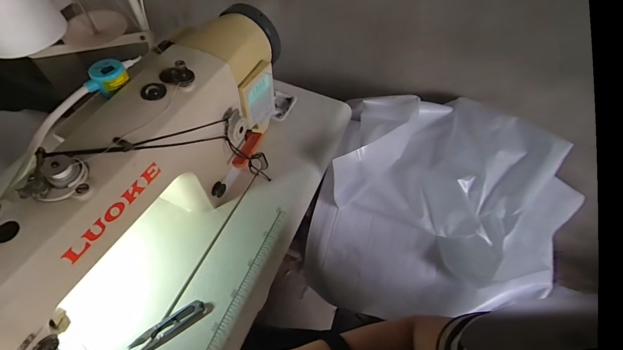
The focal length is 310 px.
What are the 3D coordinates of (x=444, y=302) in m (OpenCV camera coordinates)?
(0.295, 0.282, 0.693)

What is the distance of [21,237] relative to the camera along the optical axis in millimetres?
276

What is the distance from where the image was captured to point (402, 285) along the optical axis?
722 mm

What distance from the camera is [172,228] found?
0.506m

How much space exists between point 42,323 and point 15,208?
0.115 m

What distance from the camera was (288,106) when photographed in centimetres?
70.8

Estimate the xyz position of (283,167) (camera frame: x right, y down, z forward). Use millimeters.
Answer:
(-53, -15, 597)

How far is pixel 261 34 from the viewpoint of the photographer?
516mm

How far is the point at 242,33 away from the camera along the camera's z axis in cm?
52.6

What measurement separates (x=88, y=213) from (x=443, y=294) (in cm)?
68.6

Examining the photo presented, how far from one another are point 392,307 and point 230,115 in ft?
1.806

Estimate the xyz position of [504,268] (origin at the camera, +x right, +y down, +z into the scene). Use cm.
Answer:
(45.9, 22.3, 74.4)

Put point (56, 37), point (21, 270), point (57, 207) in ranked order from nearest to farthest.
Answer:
point (21, 270) → point (57, 207) → point (56, 37)

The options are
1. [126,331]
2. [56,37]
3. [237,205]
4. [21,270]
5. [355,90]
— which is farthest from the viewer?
[355,90]

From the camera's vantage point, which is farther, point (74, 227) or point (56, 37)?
point (56, 37)

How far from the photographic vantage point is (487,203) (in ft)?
2.231

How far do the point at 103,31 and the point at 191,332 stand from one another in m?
0.651

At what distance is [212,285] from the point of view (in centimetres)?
47.5

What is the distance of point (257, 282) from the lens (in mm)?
489

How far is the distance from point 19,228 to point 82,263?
0.207 ft

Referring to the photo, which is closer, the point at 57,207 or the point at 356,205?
the point at 57,207

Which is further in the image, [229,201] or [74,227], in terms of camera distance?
[229,201]

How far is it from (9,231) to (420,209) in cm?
68.8
